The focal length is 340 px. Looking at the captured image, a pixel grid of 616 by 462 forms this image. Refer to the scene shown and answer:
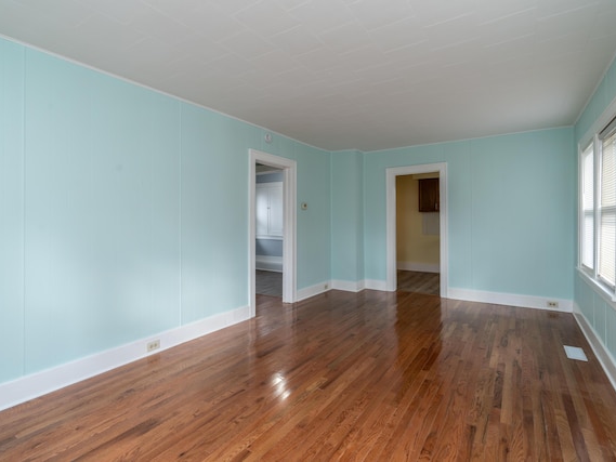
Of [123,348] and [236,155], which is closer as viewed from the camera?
[123,348]

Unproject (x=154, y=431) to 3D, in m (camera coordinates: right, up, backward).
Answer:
(-0.93, -1.21, -2.06)

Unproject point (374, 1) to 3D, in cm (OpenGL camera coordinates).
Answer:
(38, 133, -198)

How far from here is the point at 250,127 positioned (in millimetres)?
4366

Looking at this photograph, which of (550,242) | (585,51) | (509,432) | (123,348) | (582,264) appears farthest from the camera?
(550,242)

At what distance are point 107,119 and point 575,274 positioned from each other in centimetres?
566

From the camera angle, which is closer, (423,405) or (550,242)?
(423,405)

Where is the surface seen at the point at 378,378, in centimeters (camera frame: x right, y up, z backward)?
(56, -118, -274)

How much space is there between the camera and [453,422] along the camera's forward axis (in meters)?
2.13

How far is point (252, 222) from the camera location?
14.3ft

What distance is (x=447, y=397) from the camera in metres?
2.42

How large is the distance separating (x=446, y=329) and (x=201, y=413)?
9.35ft

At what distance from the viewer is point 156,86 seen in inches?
124

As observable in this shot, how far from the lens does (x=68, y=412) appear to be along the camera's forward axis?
2.25m

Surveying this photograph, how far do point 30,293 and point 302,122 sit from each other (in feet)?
10.7

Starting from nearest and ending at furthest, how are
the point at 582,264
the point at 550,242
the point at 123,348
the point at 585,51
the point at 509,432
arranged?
the point at 509,432 < the point at 585,51 < the point at 123,348 < the point at 582,264 < the point at 550,242

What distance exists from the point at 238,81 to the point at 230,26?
33.9 inches

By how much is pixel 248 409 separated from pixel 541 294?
14.7 ft

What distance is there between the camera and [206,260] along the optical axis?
3.77 meters

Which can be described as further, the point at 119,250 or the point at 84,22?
the point at 119,250

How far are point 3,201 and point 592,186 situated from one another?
5.17 metres

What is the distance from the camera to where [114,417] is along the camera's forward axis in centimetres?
220

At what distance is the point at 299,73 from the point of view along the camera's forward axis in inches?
114
